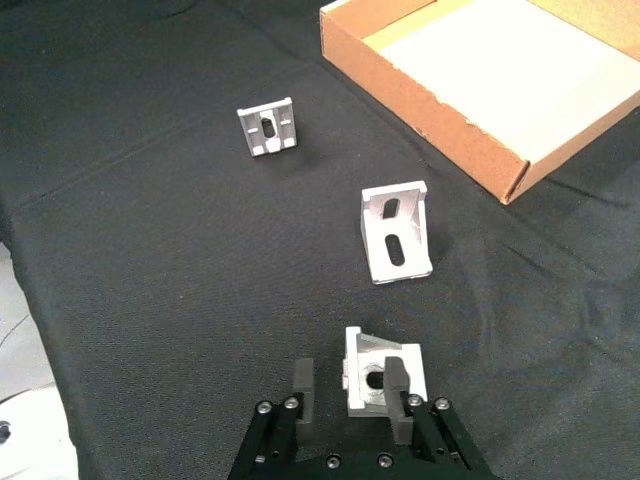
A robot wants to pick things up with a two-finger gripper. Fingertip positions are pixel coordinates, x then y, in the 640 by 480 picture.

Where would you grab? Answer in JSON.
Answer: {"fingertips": [[226, 149], [316, 131]]}

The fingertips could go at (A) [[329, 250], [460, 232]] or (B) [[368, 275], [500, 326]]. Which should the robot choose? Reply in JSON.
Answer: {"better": "A", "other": "slips"}

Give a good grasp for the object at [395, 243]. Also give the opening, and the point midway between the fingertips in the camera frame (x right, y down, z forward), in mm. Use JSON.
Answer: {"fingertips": [[328, 245], [446, 205]], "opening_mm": 78, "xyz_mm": [42, -10, 238]}

